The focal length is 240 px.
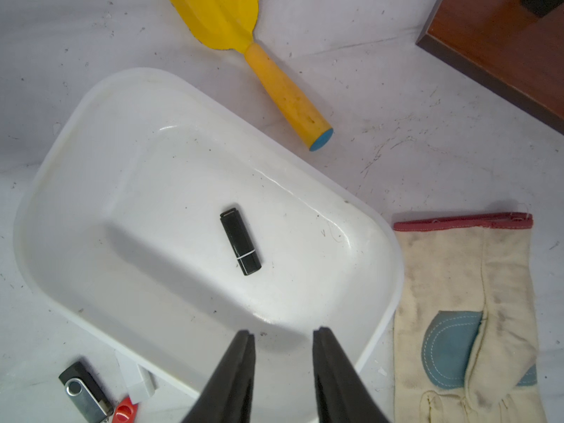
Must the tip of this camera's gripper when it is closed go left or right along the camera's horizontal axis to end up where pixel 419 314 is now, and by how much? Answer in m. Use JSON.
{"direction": "right", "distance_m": 0.127}

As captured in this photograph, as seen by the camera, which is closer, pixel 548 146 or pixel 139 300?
pixel 139 300

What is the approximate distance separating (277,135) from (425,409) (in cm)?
27.7

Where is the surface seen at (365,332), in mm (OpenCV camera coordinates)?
(61, 82, 174)

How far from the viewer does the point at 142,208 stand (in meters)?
0.22

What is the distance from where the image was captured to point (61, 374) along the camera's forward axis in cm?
21.3

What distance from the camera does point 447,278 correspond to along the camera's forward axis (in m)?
0.22

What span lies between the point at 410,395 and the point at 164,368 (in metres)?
0.22

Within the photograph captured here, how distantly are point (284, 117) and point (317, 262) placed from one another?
0.427 ft

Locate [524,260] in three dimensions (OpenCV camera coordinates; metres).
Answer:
(0.225, 0.042, 0.219)

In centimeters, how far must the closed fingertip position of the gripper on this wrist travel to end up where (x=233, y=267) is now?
13.4

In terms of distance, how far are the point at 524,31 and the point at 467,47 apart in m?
0.05

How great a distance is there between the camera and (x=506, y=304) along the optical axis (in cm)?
21.7

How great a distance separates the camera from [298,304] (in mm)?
225

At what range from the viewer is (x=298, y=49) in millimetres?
219

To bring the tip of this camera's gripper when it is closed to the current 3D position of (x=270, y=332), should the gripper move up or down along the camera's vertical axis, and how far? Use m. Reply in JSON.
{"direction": "down", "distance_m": 0.057}

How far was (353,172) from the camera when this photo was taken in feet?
0.74

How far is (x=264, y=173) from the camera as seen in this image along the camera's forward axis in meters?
0.22

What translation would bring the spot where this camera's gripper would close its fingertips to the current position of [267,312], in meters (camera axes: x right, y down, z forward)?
(-0.014, 0.039, 0.128)

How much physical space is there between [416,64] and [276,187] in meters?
0.17

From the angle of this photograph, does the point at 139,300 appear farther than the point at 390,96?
No

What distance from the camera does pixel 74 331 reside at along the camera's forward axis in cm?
22.1

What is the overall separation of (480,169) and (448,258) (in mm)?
88

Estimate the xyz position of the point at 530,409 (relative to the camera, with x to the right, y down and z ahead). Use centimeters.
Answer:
(23.3, 17.3, 22.4)

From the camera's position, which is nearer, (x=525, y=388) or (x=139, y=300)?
(x=139, y=300)
